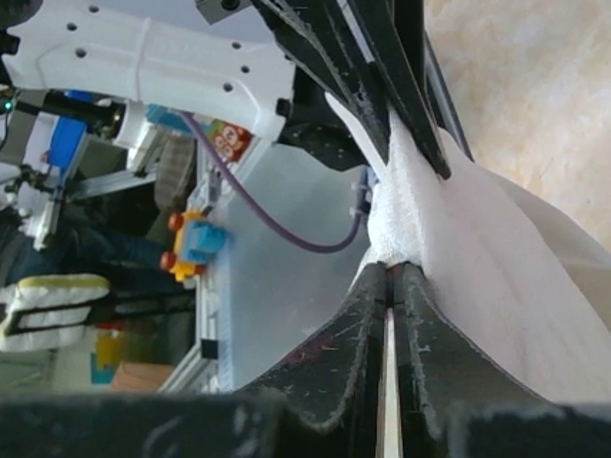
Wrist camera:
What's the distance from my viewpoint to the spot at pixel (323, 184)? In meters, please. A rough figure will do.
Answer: 0.73 meters
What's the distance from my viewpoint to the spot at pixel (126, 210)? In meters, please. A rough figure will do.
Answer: 3.40 meters
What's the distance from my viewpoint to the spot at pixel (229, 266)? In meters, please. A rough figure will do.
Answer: 0.94 meters
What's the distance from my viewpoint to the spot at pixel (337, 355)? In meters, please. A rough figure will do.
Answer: 0.09 meters
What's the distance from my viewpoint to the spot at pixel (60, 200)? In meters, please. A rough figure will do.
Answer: 3.04 meters
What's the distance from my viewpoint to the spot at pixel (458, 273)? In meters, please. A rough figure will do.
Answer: 0.13 meters
